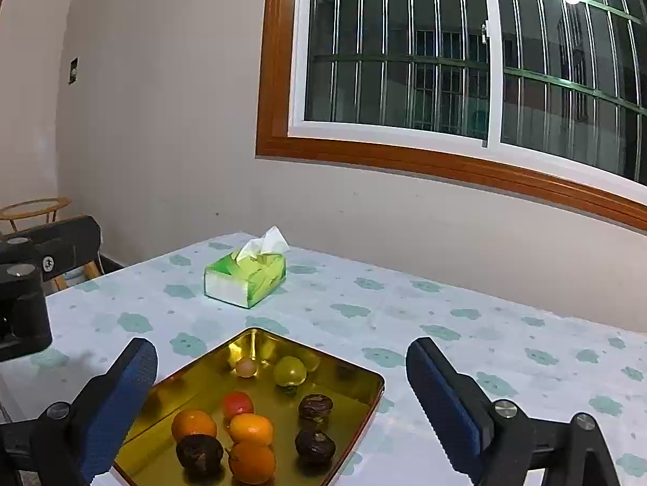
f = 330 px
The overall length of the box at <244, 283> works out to 14 cm.
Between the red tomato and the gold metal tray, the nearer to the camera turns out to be the gold metal tray.
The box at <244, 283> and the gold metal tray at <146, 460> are 32 cm apart.
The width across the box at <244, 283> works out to 8 cm.
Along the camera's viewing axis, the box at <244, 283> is 52 cm out.
